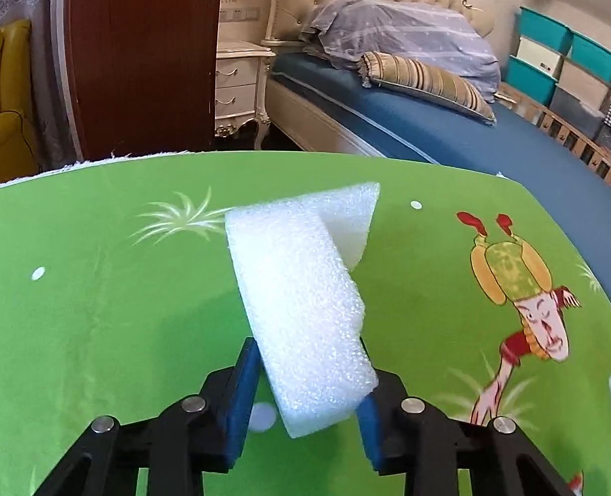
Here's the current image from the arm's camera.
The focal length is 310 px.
**Question:** Tell me the distance from the viewpoint to the spot at [322, 217]. Measure in cm.
**Answer:** 12.5

**Question:** Depth reading at the spot at [89, 359]? Measure in cm.
**Answer:** 11.3

**Question:** Estimate the distance between the camera and the spot at [330, 127]. Measure in cm.
**Answer:** 120.1

**Question:** For this photo, is the spot at [482, 136] or the spot at [248, 212] closer to the camera?
**Answer:** spot at [248, 212]

